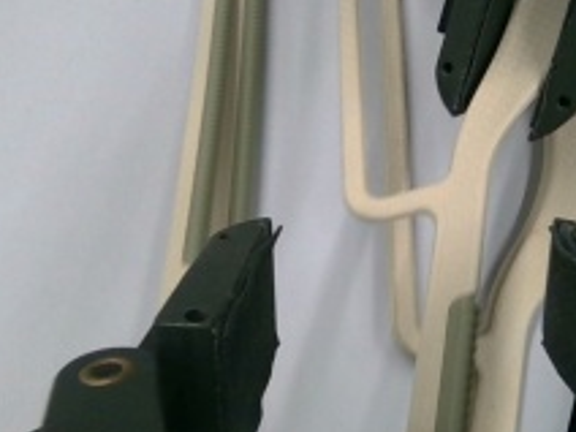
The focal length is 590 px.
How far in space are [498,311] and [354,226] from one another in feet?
0.17

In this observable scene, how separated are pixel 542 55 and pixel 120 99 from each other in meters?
0.15

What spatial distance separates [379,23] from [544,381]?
0.453ft

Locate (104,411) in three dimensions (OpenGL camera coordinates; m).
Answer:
(-0.019, -0.020, -0.063)

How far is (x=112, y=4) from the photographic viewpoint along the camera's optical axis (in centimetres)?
24.9

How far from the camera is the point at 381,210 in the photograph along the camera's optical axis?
18.3 cm

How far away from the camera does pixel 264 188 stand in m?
0.20

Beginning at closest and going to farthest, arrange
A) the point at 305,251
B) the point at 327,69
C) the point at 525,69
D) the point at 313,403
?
the point at 525,69, the point at 313,403, the point at 305,251, the point at 327,69

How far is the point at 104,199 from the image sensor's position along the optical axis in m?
0.21

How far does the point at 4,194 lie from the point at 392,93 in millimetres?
140

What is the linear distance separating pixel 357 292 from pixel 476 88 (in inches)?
2.70

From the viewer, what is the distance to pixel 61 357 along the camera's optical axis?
0.613 ft

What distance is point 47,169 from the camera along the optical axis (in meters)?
0.22

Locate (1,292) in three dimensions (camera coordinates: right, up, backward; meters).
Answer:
(-0.092, -0.025, -0.201)

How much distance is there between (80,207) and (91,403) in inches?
6.08

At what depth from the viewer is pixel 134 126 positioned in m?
0.22

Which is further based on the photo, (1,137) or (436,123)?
(1,137)

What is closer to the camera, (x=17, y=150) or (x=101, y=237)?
(x=101, y=237)

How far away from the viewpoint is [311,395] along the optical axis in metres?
0.17

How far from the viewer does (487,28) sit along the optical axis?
0.14 m

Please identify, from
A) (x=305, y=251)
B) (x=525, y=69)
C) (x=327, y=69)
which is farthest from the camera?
(x=327, y=69)

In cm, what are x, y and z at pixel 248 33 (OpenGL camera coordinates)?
(-1.4, 6.8, -22.3)

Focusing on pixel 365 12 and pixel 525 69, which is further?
pixel 365 12
